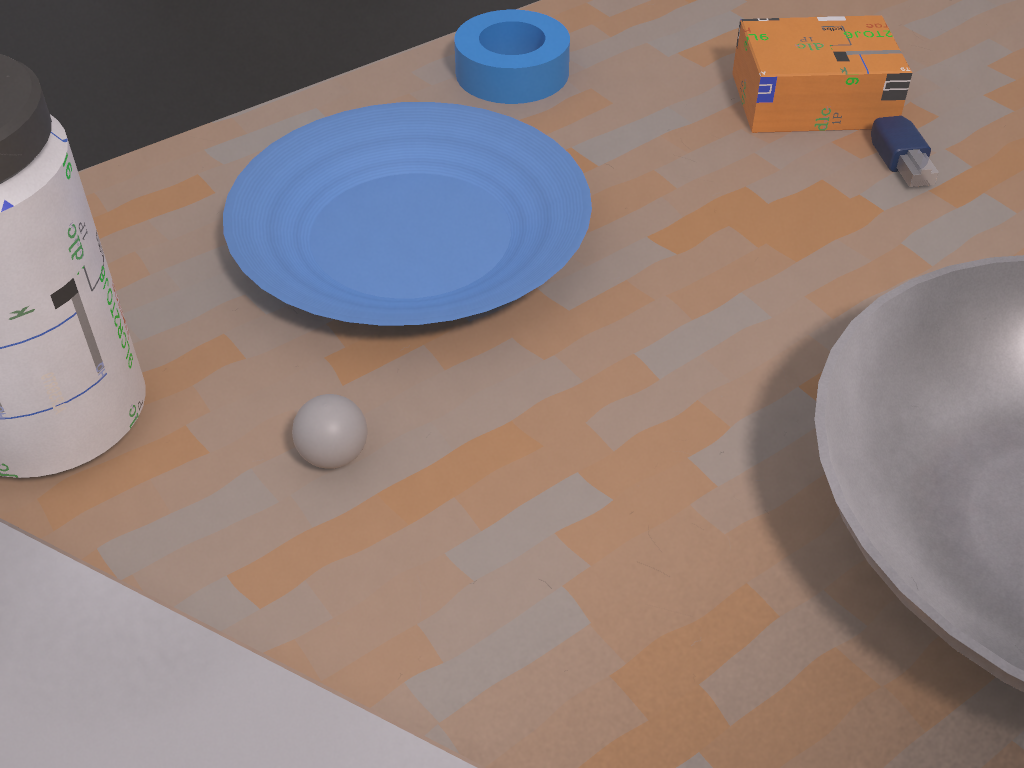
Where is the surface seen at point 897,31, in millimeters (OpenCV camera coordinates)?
(198, -181, 613)

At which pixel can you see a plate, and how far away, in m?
(407, 213), 0.500 m

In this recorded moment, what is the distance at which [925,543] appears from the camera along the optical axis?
14.77 inches

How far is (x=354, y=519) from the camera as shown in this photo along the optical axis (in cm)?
39.2

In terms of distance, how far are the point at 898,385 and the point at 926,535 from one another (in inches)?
2.18

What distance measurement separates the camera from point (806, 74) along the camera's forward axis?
0.53 meters

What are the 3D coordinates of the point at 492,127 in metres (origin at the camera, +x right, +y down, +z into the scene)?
(-0.009, -0.112, 0.522)

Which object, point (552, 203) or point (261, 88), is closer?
point (552, 203)

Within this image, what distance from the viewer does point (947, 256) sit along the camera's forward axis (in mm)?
485

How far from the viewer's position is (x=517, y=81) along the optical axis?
558 millimetres

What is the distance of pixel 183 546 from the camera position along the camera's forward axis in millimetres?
384

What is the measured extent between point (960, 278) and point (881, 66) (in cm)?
15.6

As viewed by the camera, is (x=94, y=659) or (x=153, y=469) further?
(x=153, y=469)

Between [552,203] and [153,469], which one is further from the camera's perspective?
[552,203]

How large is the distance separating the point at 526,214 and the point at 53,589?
0.778 ft

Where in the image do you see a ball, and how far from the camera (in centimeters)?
(329,431), 39.0 centimeters

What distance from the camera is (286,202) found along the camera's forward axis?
0.49m

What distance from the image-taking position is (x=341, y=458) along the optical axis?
0.40 m

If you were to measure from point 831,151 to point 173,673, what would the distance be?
364 millimetres
